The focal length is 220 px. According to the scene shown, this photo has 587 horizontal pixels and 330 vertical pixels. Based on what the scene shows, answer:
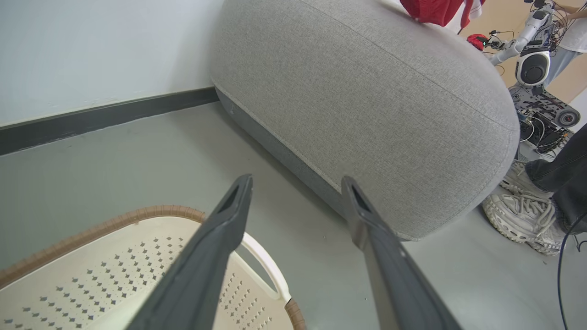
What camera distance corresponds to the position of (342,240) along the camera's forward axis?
0.460 m

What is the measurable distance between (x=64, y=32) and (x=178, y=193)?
0.282 metres

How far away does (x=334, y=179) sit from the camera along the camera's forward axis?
374mm

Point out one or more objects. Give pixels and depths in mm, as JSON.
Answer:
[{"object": "shoe", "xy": [517, 216], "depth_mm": 633}]

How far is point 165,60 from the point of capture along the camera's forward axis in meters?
0.424

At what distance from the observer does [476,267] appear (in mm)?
540

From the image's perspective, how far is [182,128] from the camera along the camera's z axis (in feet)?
1.577

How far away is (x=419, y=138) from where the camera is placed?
0.281 metres

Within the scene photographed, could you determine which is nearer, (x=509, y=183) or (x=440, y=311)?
(x=440, y=311)

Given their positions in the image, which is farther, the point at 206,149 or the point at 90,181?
the point at 206,149

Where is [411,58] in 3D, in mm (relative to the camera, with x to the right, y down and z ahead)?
(150, -152, 282)

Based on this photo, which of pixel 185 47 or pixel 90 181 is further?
pixel 185 47

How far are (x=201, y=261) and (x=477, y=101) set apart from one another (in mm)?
342

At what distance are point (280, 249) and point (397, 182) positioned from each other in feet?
0.737

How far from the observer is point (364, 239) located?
0.312 ft

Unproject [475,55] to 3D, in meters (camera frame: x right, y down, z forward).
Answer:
(0.293, -0.197, 0.347)

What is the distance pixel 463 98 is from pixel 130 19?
1.641 feet

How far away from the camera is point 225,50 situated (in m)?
0.398
